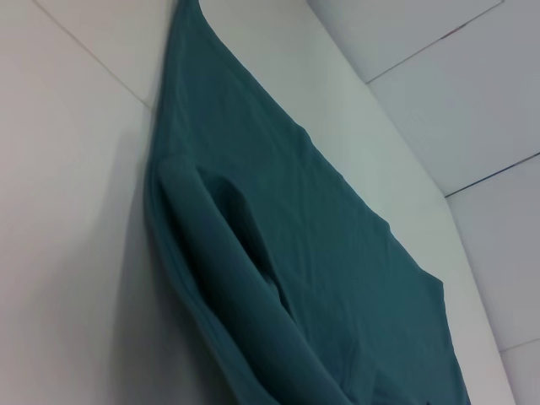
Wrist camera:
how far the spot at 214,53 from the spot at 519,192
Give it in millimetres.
Roughly 887 mm in a straight line.
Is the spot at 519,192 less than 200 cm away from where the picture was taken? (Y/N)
Y
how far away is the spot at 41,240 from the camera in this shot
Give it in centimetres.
Its depth is about 21.6 cm.
